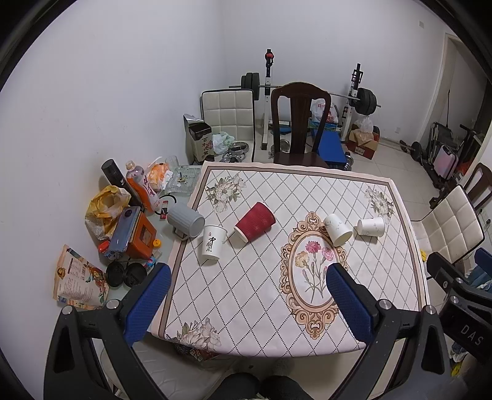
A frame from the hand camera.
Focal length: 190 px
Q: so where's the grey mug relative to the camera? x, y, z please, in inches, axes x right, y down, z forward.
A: (-7.0, 1.7, 21.8)
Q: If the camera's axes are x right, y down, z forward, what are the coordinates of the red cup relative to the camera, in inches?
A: (1.4, 1.2, 22.0)
